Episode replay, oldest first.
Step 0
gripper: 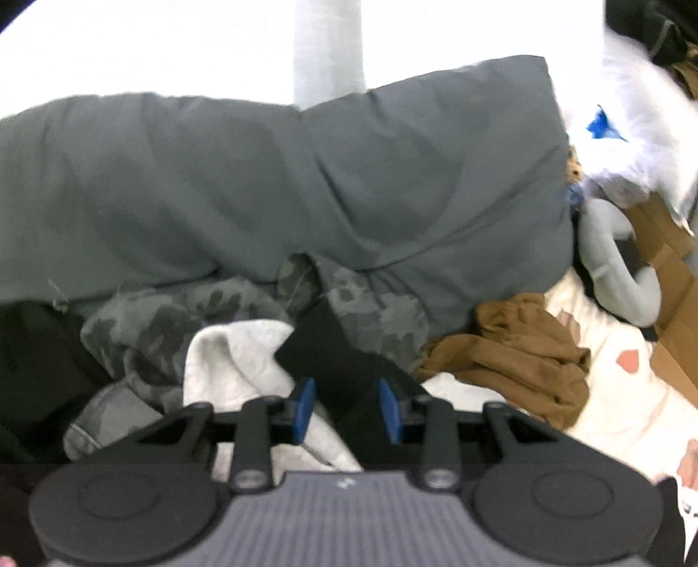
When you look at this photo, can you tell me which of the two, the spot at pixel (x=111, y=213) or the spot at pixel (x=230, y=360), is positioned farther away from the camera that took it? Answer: The spot at pixel (x=111, y=213), it's more distant.
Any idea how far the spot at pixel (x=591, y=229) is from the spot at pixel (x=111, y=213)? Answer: The distance is about 0.731 m.
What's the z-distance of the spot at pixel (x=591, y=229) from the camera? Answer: I'd estimate 0.478 m.
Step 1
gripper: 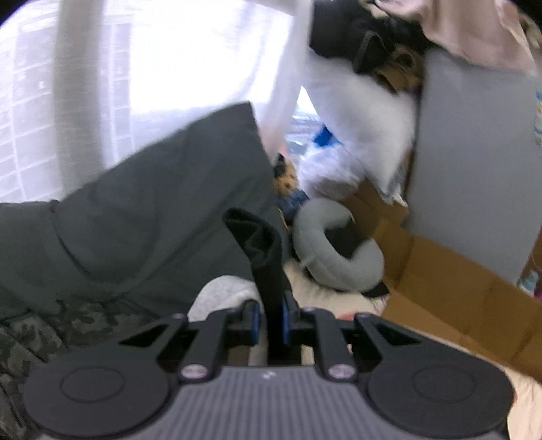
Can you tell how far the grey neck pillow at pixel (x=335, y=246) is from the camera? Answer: About 0.636 m.
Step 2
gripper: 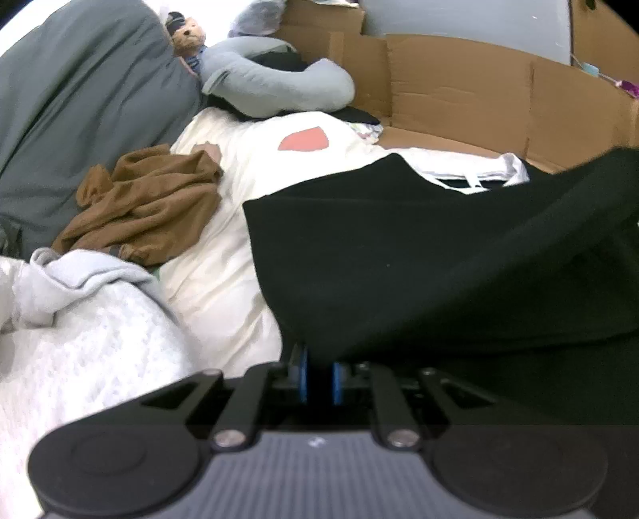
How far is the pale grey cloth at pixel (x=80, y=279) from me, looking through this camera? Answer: Close to 0.173 m.
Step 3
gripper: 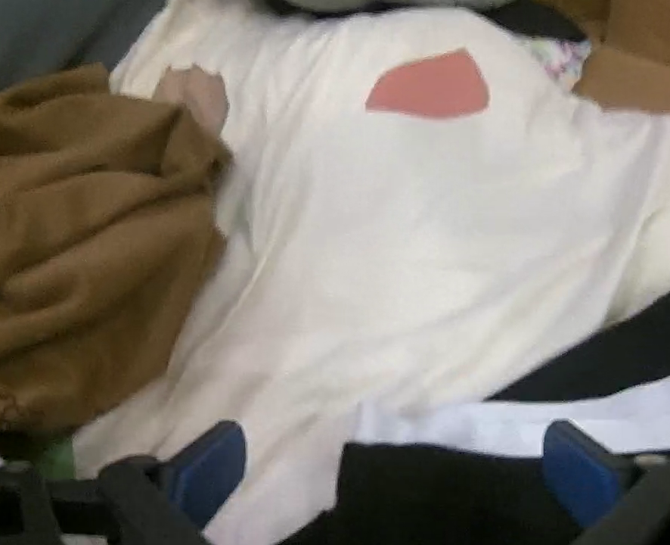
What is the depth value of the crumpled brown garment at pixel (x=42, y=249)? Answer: Its depth is about 0.204 m.
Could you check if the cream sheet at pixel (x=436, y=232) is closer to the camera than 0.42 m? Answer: Yep.
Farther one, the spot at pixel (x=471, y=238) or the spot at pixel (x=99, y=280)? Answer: The spot at pixel (x=471, y=238) is farther.
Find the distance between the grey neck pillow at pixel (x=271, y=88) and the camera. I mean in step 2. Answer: Depth: 0.384 m.
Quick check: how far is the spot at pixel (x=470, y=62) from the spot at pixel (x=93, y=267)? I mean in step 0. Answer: About 0.570 m apart.
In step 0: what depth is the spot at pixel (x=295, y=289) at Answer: Approximately 0.313 m.
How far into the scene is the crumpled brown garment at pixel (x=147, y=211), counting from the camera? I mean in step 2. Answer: It's roughly 0.250 m from the lens.
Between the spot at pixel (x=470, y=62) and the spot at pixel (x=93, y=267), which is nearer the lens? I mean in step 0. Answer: It's the spot at pixel (x=93, y=267).
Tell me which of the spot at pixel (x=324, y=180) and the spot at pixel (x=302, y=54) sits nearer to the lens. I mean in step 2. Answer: The spot at pixel (x=324, y=180) is in front.
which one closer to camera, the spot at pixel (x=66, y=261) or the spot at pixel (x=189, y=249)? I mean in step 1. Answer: That would be the spot at pixel (x=66, y=261).
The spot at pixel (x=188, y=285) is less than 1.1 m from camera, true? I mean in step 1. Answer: Yep.
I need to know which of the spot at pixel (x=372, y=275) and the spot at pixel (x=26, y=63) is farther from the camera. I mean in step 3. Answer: I'd go with the spot at pixel (x=26, y=63).
